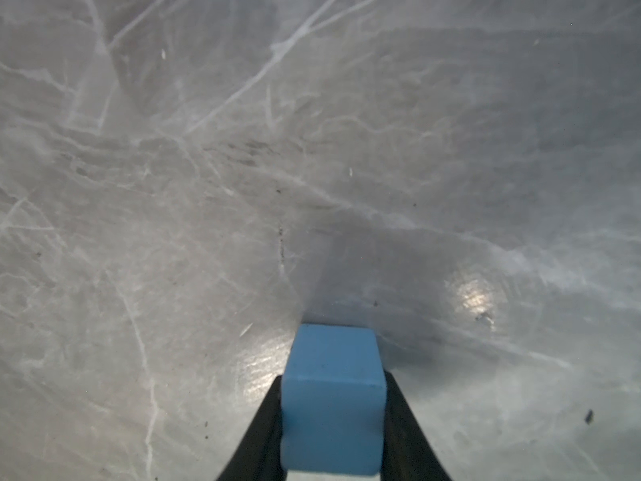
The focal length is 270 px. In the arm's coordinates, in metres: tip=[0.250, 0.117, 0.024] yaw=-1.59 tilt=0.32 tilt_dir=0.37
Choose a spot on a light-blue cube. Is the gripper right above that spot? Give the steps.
Light-blue cube: at (333, 399)
Spot straight below the gripper: (330, 387)
Error right in the picture ≈ 0.004 m
Error up in the picture ≈ 0.010 m (as if seen from straight overhead; perspective puts the point's pixel below the landing spot)
Picture right, in the arm's axes = (cos(yaw), sin(yaw)) = (cos(-1.59), sin(-1.59)) = (-0.019, -1.000)
Picture up, in the arm's axes = (-sin(yaw), cos(yaw)) = (1.000, -0.019)
Move = error right × picture right + error up × picture up = 0.004 × (-0.019, -1.000) + 0.010 × (1.000, -0.019) = (0.010, -0.004) m
Target = tip + move = (0.250, 0.117) + (0.010, -0.004) = (0.260, 0.113) m
Distance to move = √(0.010² + (-0.004)²) = 0.011 m
Lined up (within 0.02 m)? 0.011 < 0.02, so yes
